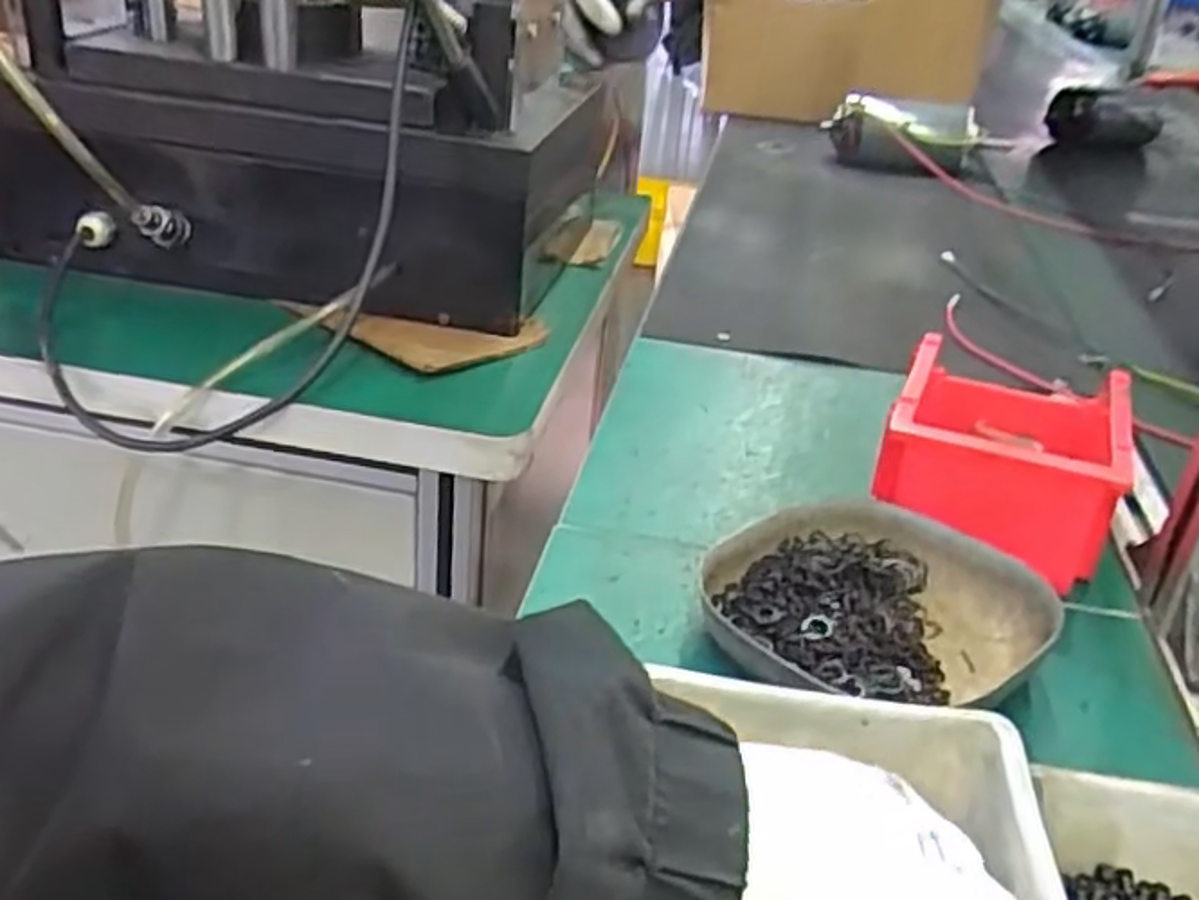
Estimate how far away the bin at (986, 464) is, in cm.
58.6
